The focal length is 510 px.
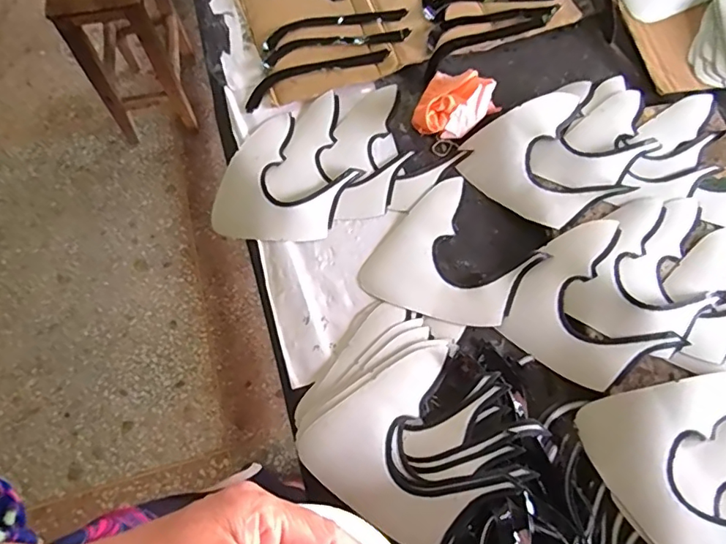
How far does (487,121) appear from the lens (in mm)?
715

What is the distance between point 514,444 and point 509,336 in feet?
0.421

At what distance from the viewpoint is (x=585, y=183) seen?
0.667 meters

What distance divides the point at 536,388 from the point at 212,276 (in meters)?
1.162

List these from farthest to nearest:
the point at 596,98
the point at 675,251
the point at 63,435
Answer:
1. the point at 63,435
2. the point at 596,98
3. the point at 675,251

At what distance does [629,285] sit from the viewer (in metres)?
0.601

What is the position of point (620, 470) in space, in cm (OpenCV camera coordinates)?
(27.1, 20.9, 53.7)

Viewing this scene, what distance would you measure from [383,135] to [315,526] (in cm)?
58.6

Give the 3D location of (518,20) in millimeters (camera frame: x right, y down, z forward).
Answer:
(242, -392, 793)

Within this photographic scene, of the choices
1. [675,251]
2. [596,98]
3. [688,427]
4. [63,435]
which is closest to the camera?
[688,427]

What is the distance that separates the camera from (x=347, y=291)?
637mm

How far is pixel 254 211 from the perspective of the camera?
676mm

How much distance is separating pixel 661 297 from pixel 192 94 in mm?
1718

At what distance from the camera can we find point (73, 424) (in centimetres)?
136.1

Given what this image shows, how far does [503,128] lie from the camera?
2.290 ft

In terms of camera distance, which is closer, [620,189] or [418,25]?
[620,189]

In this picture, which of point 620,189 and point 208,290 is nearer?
point 620,189

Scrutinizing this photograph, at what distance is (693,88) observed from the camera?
2.451 feet

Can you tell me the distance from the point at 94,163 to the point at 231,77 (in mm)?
1171

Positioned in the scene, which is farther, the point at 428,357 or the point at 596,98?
the point at 596,98

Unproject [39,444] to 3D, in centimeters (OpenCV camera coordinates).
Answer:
(-84.9, 45.5, 134.1)

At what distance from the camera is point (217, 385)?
140.2cm

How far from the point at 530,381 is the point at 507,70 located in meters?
0.469
